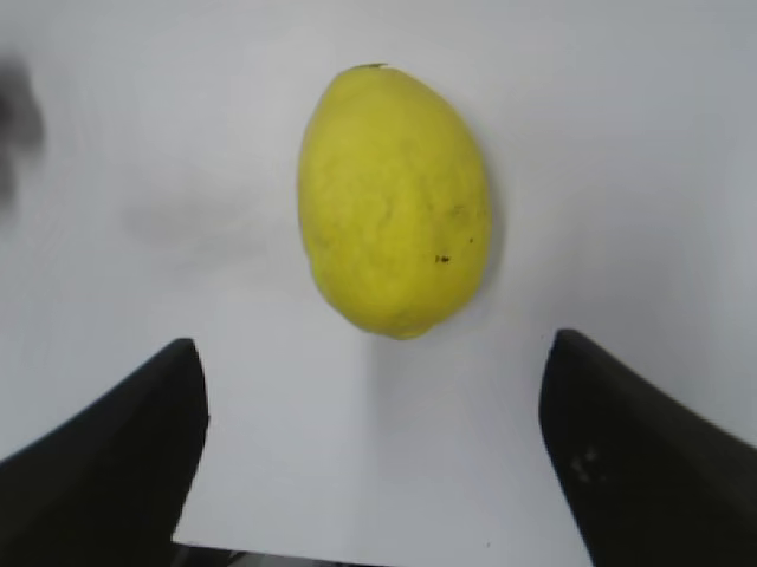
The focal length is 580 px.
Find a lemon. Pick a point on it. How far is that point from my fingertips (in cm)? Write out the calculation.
Where the fingertips would meet: at (375, 383), depth: about 12.1 cm
Lemon: at (394, 202), depth: about 15.8 cm
Forward = object depth - fingertip depth = 15.8 - 12.1 = 3.7 cm
Right of the fingertips: about 0.5 cm
Down from the fingertips: about -4.2 cm
Distance = sqrt(forward^2 + right^2 + down^2) = sqrt(3.7^2 + 0.5^2 + (-4.2)^2) = 5.6 cm
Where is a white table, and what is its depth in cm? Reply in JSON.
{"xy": [615, 142], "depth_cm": 20.9}
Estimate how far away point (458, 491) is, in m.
0.233
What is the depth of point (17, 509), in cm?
6.7
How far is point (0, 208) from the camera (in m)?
0.231
